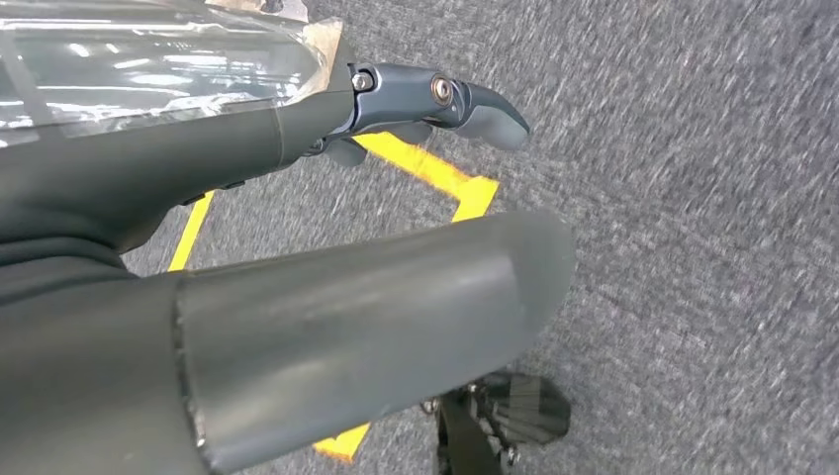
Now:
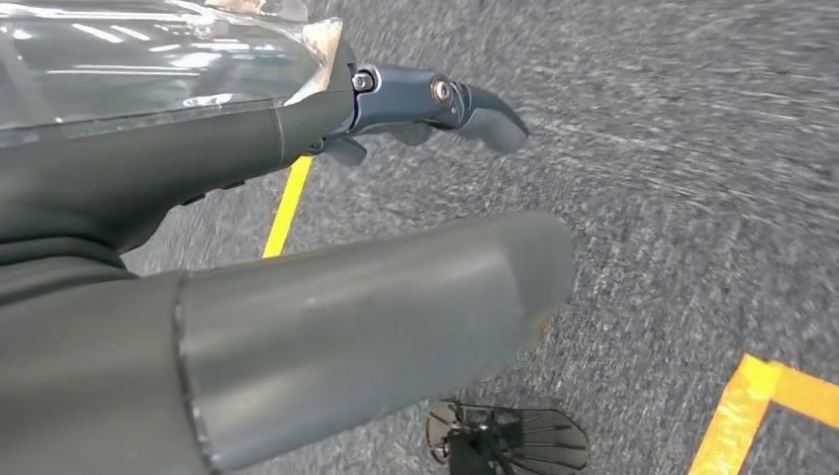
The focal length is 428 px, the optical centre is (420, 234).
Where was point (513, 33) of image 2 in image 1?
out of view
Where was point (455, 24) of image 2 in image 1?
out of view
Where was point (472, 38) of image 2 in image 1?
out of view
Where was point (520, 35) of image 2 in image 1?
out of view
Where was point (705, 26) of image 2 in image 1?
out of view
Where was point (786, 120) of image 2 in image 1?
out of view
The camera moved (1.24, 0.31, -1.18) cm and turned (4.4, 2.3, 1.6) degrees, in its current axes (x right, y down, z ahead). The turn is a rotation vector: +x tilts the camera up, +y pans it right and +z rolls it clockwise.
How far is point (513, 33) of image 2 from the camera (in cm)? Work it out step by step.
Same point in image 1: out of view, so can't triangulate
Depth ≈ 70.3 cm
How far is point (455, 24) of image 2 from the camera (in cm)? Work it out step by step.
Same point in image 1: out of view, so can't triangulate
Depth ≈ 73.1 cm
